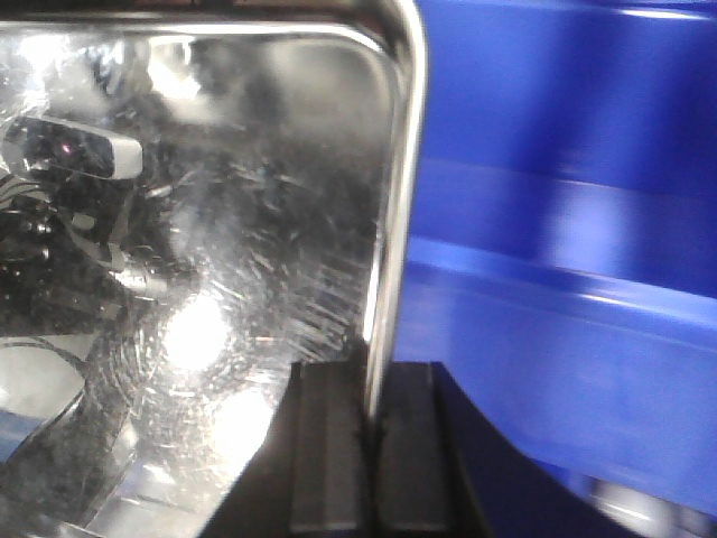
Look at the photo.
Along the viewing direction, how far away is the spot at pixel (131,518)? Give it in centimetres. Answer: Around 16.9 centimeters.
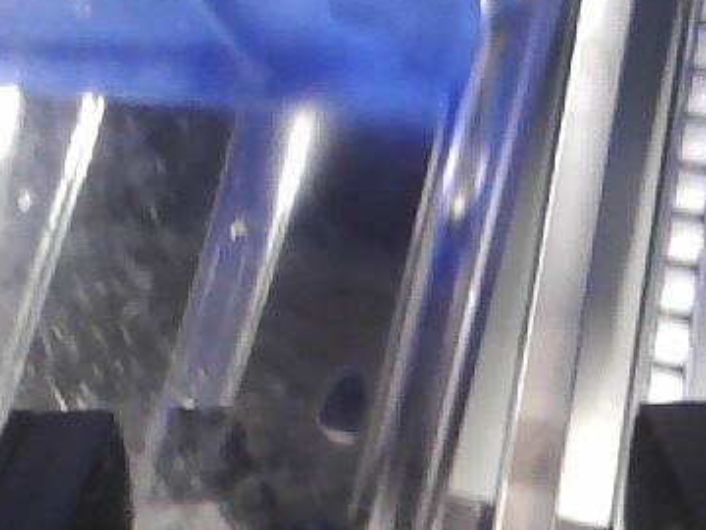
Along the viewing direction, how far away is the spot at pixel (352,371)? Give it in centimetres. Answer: Around 22.6 centimeters.
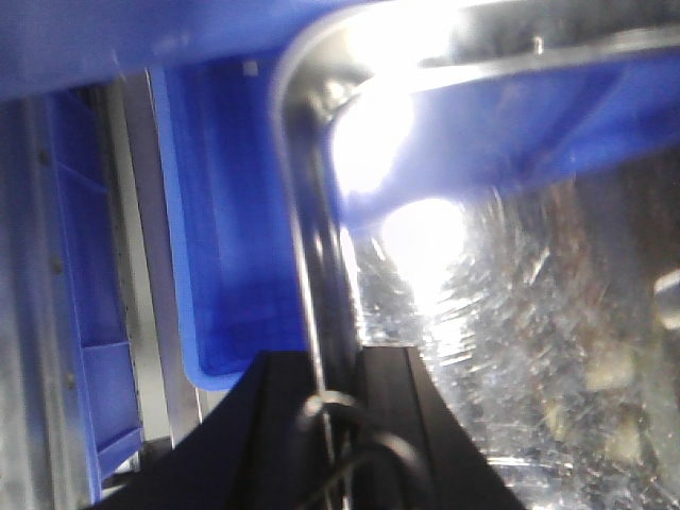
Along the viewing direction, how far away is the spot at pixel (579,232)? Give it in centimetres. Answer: Around 18.3 centimeters.
